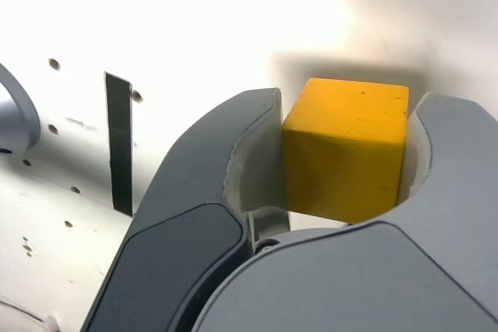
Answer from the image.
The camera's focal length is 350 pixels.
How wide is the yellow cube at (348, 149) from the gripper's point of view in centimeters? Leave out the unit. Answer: 3.7
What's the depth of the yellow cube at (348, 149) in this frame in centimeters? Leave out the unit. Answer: 10.6
